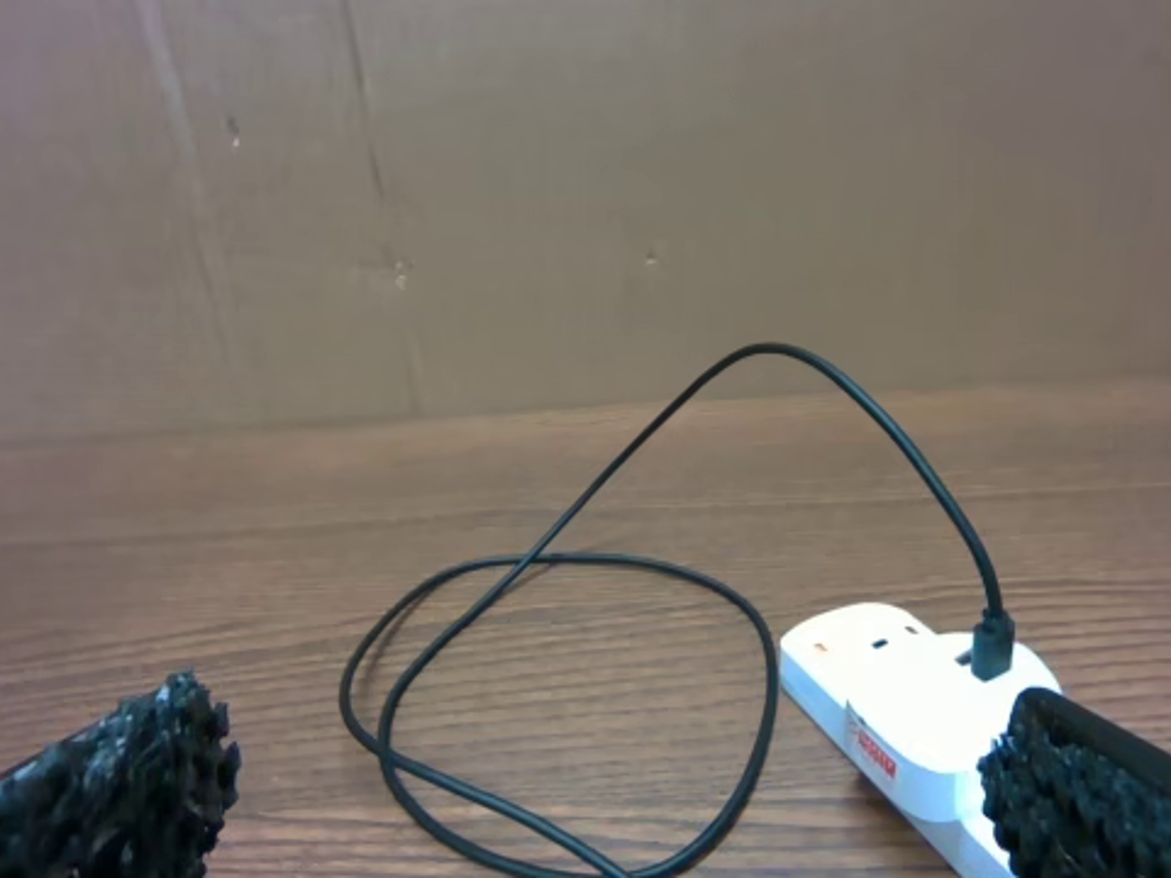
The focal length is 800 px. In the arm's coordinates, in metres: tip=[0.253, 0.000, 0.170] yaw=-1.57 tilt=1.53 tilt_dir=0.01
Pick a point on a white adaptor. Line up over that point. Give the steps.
White adaptor: pixel (881, 681)
Where the gripper would land: below the image
Error right in the image: about 0.076 m
Error up in the image: about 0.129 m
Image right, in the arm's axes = (cos(yaw), sin(yaw)) = (cos(-1.57), sin(-1.57)) = (0.001, -1.000)
Image up, in the arm's axes = (-sin(yaw), cos(yaw)) = (1.000, 0.001)
Move = error right * image right + error up * image up = 0.076 * (0.001, -1.000) + 0.129 * (1.000, 0.001) = (0.129, -0.076) m
New position = tip + move = (0.253, 0.000) + (0.129, -0.076) = (0.382, -0.076) m
Distance to move = sqrt(0.129^2 + (-0.076)^2) = 0.150 m
Lined up before moving (within 0.02 m)? 0.150 >= 0.02, so no
